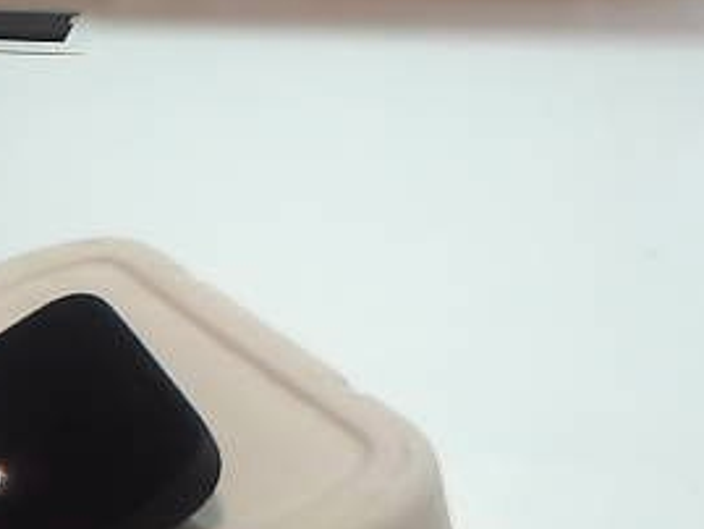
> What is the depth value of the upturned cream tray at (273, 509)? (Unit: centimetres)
The upturned cream tray at (273, 509) lies at roughly 27.1 centimeters from the camera.
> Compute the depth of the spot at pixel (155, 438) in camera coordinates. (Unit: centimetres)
Along the camera's viewing axis, the spot at pixel (155, 438) is 26.1 centimeters out.
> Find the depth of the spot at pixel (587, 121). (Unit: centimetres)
The distance between the lens and the spot at pixel (587, 121) is 60.6 centimeters.
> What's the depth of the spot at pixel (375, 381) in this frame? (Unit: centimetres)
In camera coordinates, the spot at pixel (375, 381) has a depth of 40.2 centimeters.
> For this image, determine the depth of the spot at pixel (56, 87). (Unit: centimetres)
The spot at pixel (56, 87) has a depth from the camera of 60.8 centimeters.
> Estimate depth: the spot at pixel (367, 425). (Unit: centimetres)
The picture puts the spot at pixel (367, 425) at a depth of 29.8 centimeters.
